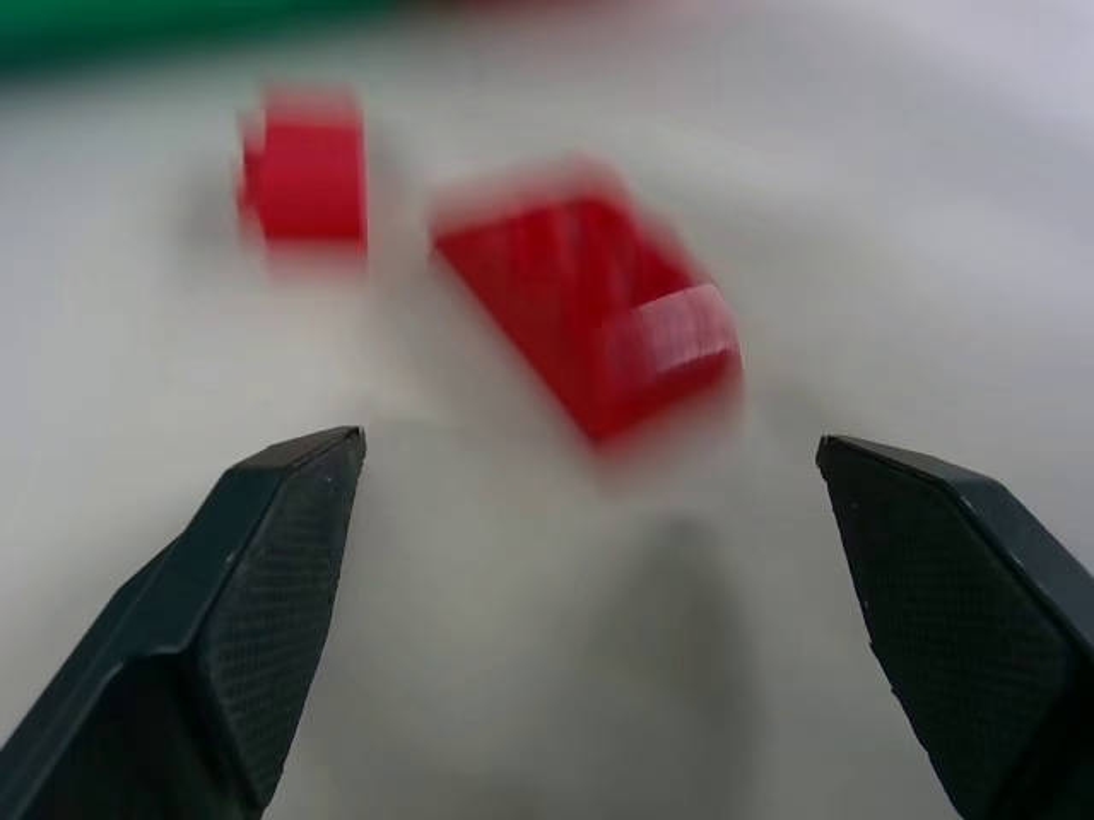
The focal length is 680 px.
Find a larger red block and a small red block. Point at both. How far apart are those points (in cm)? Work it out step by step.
Larger red block: pixel (624, 274), depth ≈ 12.1 cm
Small red block: pixel (301, 187), depth ≈ 12.9 cm
Difference in the image plane ≈ 6.4 cm
Depth difference = 12.9 - 12.1 = 0.8 cm
Distance = sqrt(difference in the image plane^2 + depth difference^2) = sqrt(6.4^2 + 0.8^2) = 6.4 cm
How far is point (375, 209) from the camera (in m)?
0.142
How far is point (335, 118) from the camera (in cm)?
13.5
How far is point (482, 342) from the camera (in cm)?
12.6
